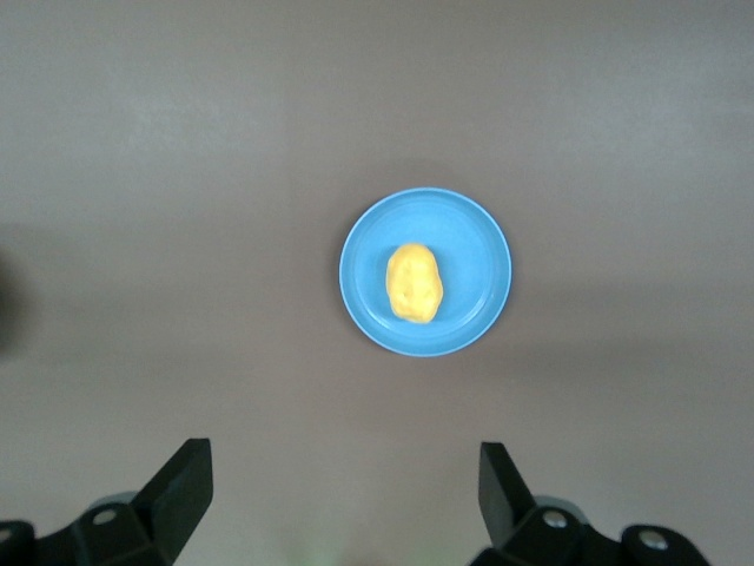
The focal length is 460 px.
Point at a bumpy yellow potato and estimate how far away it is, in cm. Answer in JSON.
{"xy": [412, 282], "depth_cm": 49.9}
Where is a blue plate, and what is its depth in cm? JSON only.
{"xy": [441, 218], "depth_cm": 52.7}
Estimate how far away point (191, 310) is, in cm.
56.3
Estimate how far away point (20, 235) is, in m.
0.55
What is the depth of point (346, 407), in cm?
58.5
